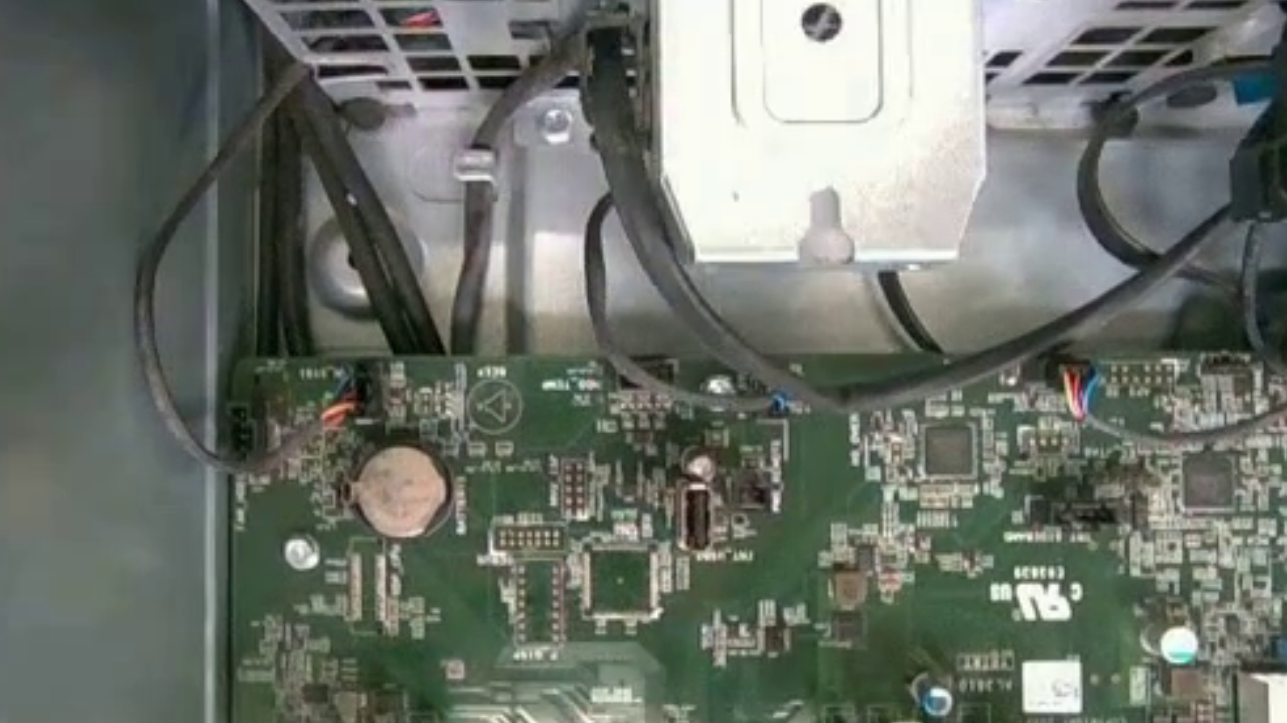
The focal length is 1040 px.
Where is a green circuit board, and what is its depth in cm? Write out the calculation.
Position in the image: (528, 546)
Edge pixels: (233, 625), (1235, 685)
Size in the image = √((1235 - 233)² + (685 - 625)²) = 1004 px
Actual size ≈ 22.6 cm
Depth = focal length × actual size / size in the image = 1040 × 22.6 / 1004 = 23.4 cm
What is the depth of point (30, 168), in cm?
15.9
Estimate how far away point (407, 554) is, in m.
0.235
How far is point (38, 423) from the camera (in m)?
0.161
